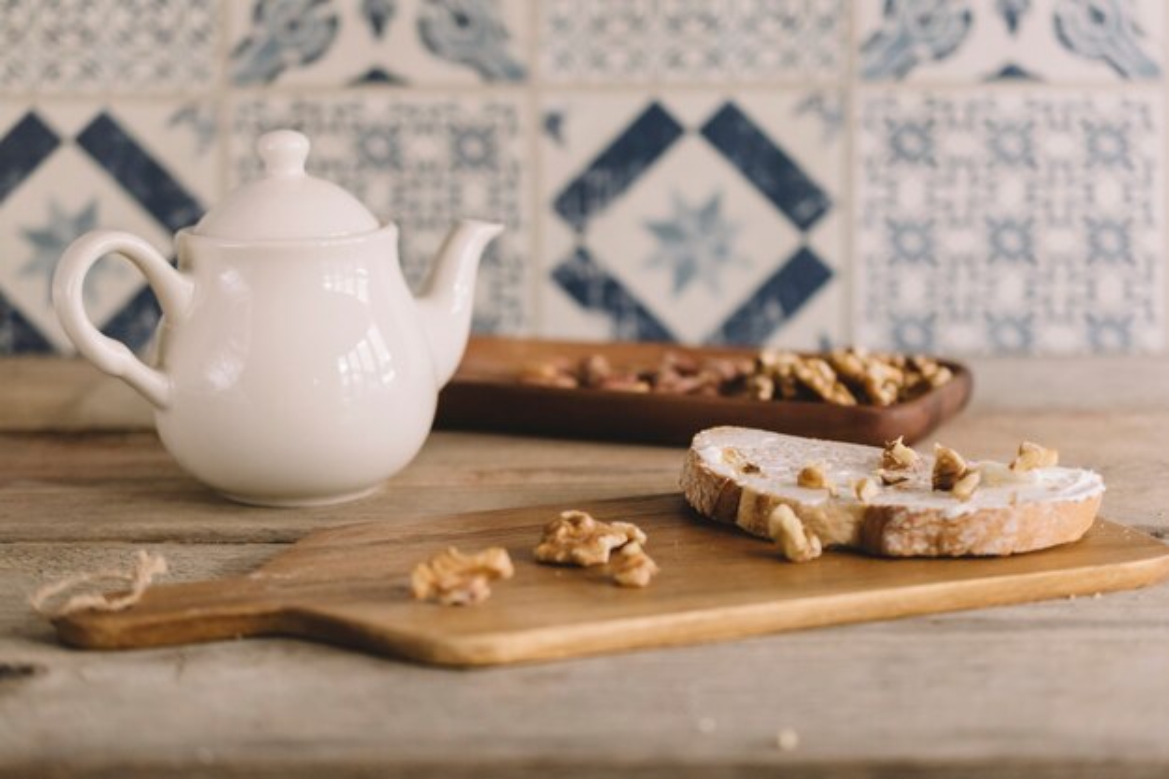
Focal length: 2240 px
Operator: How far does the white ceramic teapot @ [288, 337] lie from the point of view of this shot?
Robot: 0.863 m
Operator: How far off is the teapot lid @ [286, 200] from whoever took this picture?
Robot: 0.877 m
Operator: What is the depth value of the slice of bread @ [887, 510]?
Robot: 0.804 m
